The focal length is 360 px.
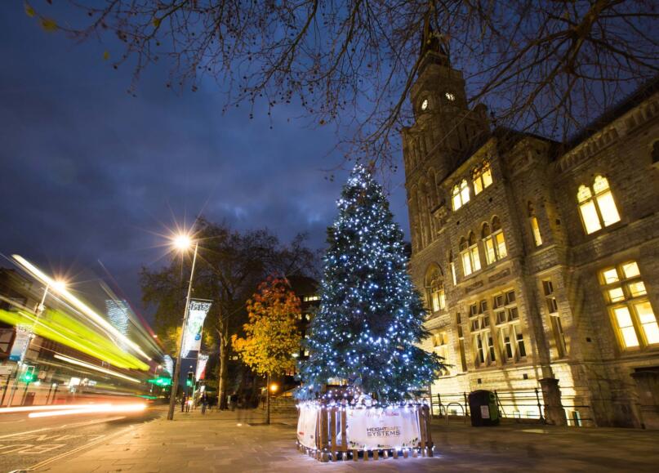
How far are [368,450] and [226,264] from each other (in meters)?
25.3

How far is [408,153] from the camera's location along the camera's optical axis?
27.6 m

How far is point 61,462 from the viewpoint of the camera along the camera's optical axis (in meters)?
6.31

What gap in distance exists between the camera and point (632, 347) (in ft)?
43.2

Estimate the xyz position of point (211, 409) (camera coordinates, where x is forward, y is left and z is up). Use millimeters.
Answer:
(31047, 10239, -15074)

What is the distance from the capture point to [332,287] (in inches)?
464

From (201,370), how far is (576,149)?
2752 cm

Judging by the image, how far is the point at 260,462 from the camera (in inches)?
258

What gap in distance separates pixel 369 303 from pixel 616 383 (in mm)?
10214

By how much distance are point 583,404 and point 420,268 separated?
13.5 m

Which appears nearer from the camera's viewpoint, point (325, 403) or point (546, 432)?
point (325, 403)

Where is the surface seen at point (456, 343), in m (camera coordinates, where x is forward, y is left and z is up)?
(20.56, -7.35, -6.17)

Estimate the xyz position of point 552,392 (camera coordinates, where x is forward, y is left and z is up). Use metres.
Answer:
(13.68, -8.55, -5.98)

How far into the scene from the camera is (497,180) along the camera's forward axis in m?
18.6

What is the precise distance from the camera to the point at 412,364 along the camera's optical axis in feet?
36.4

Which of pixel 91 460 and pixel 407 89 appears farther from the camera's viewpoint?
pixel 91 460

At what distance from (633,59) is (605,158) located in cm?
1255

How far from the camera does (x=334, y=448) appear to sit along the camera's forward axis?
703 cm

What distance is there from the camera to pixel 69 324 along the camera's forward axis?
29.0 m

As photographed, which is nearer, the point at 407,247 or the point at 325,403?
the point at 325,403

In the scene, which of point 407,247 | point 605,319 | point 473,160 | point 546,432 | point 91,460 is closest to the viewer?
point 91,460

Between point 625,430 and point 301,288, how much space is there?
204 feet

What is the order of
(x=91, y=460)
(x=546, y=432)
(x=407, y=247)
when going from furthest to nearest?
1. (x=407, y=247)
2. (x=546, y=432)
3. (x=91, y=460)
